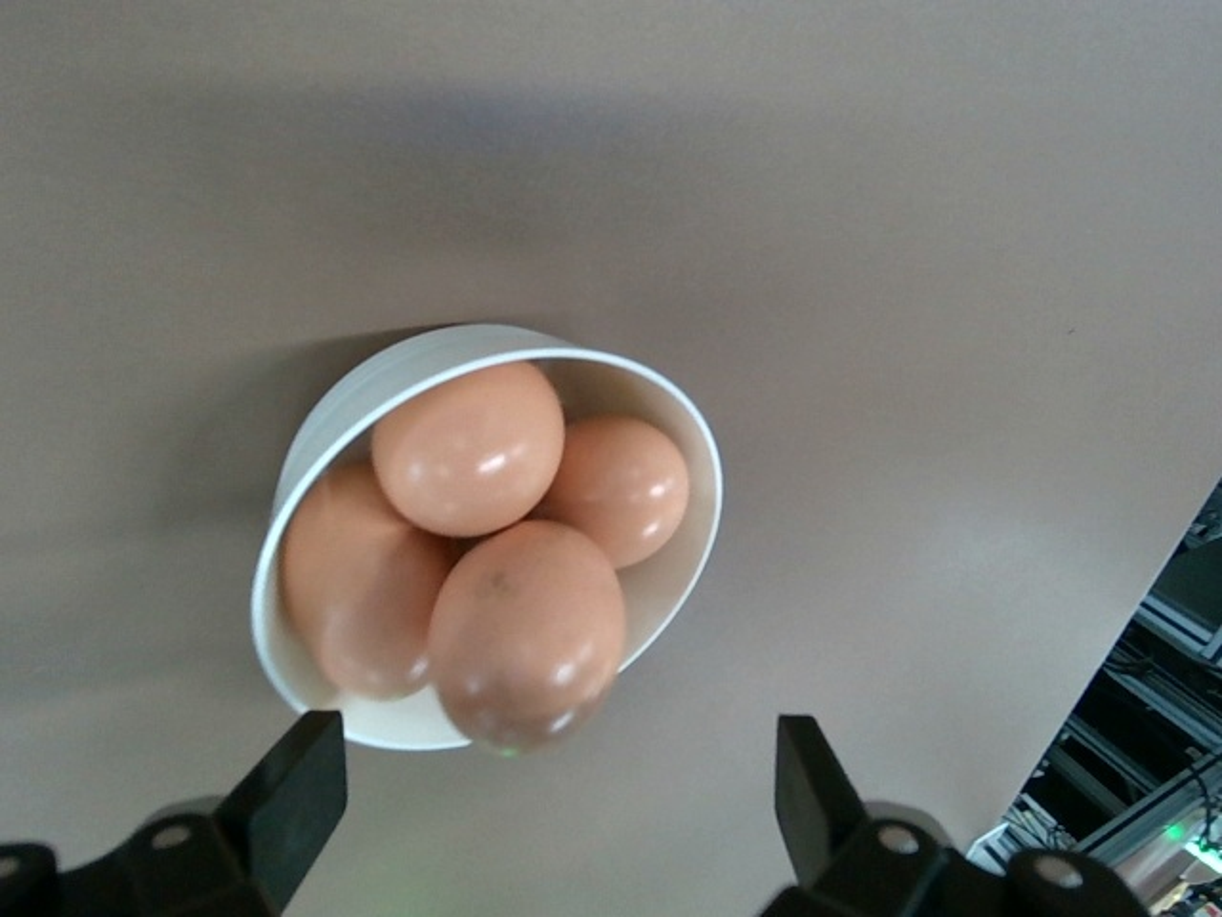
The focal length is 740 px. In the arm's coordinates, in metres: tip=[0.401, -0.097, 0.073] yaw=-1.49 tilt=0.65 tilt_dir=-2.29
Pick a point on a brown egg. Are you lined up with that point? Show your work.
Brown egg: pixel (464, 453)
Going straight down, the gripper lands at: (566, 730)
Gap right in the image: about -0.006 m
Gap up in the image: about 0.059 m
Image right, in the arm's axes = (cos(yaw), sin(yaw)) = (cos(-1.49), sin(-1.49)) = (0.081, -0.997)
Image up, in the arm's axes = (-sin(yaw), cos(yaw)) = (0.997, 0.081)
Move = gap right * image right + gap up * image up = -0.006 * (0.081, -0.997) + 0.059 * (0.997, 0.081) = (0.058, 0.011) m
New position = tip + move = (0.401, -0.097) + (0.058, 0.011) = (0.459, -0.086) m
Length of the move = sqrt(0.058^2 + 0.011^2) = 0.059 m
Lined up (within 0.02 m)? 0.059 >= 0.02, so no
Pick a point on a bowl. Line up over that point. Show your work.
Bowl: pixel (596, 383)
Going straight down, the gripper lands at: (566, 730)
Gap right in the image: about 0.037 m
Gap up in the image: about 0.053 m
Image right, in the arm's axes = (cos(yaw), sin(yaw)) = (cos(-1.49), sin(-1.49)) = (0.081, -0.997)
Image up, in the arm's axes = (-sin(yaw), cos(yaw)) = (0.997, 0.081)
Move = gap right * image right + gap up * image up = 0.037 * (0.081, -0.997) + 0.053 * (0.997, 0.081) = (0.056, -0.033) m
New position = tip + move = (0.401, -0.097) + (0.056, -0.033) = (0.457, -0.130) m
Length of the move = sqrt(0.056^2 + (-0.033)^2) = 0.065 m
Lined up to begin with (within 0.02 m)? 0.065 >= 0.02, so no
